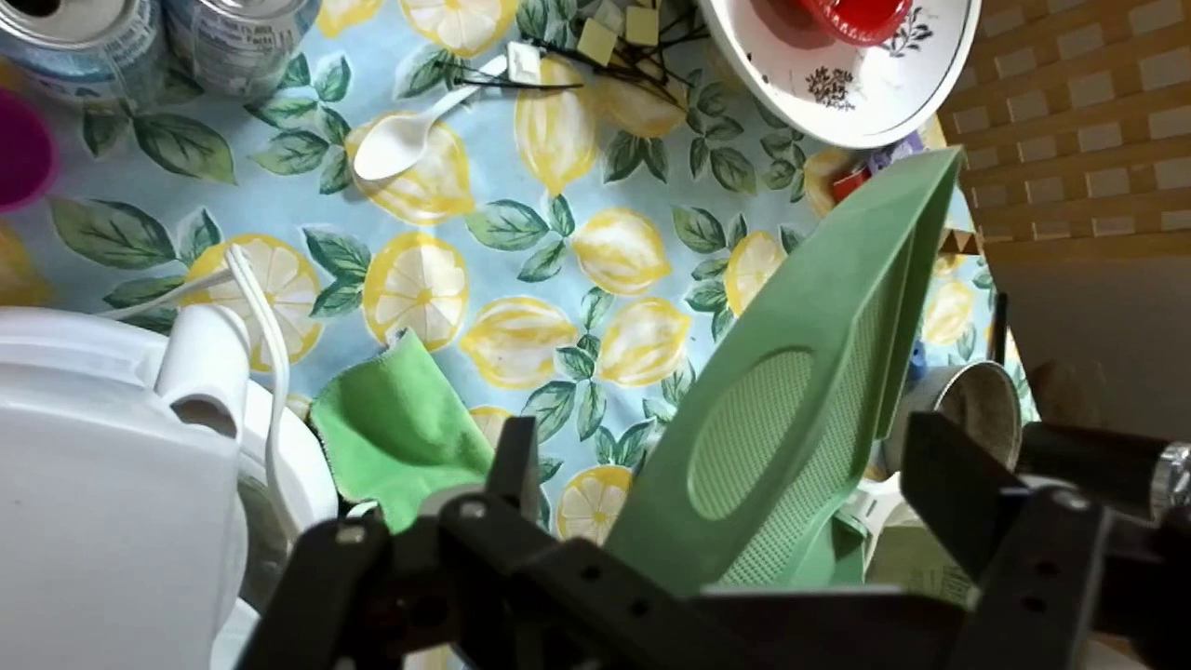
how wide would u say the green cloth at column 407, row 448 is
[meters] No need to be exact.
Close to 0.09m.
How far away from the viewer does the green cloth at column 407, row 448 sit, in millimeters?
The green cloth at column 407, row 448 sits about 429mm away.
